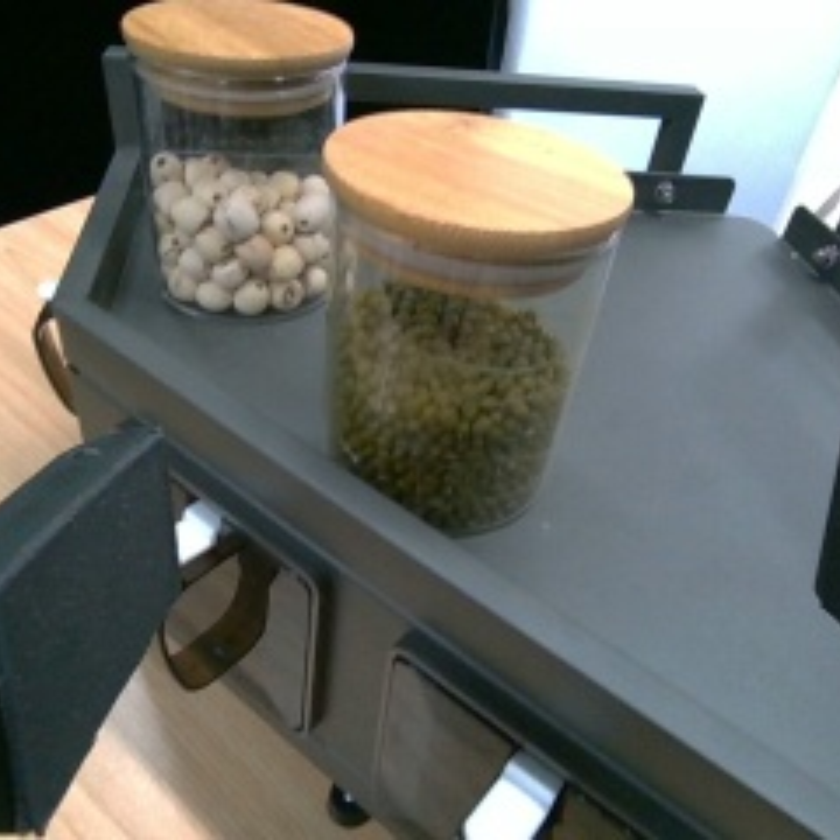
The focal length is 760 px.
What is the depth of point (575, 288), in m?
0.158
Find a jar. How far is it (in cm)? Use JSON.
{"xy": [484, 208], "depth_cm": 14.4}
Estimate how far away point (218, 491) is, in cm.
20.2
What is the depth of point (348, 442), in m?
0.189
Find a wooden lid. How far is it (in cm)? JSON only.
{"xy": [246, 40], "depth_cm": 21.3}
